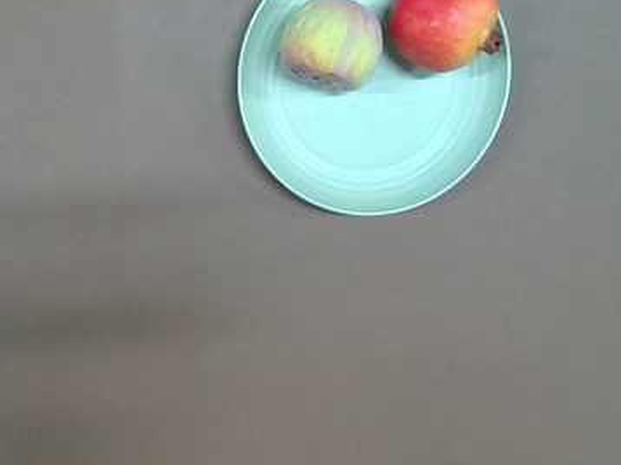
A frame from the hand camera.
**Question:** Tell me the width of the fruit at (332, 44) in the real world. Report lengths in cm.
**Answer:** 7.3 centimetres.

**Question:** Next: the green plate or the fruit at (332, 44), which is closer to the camera?
**Answer:** The fruit.

